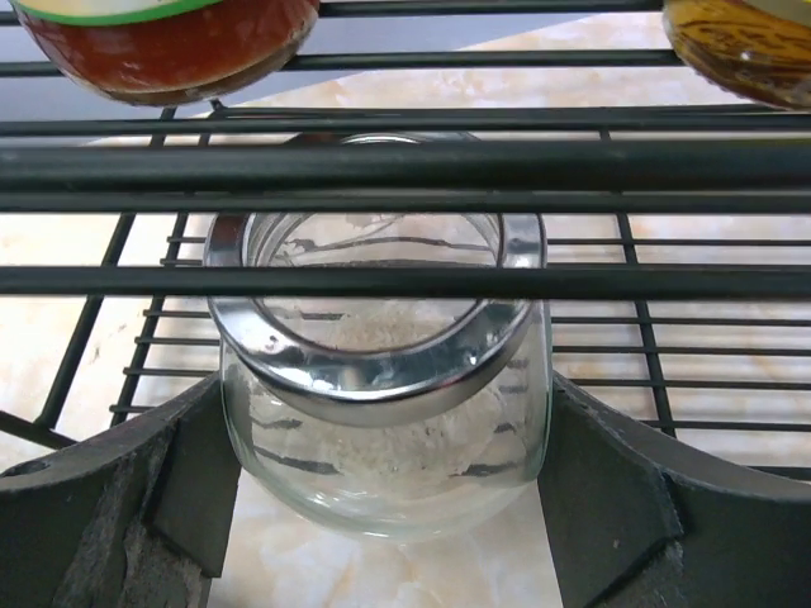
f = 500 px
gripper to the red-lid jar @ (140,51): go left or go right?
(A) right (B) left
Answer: B
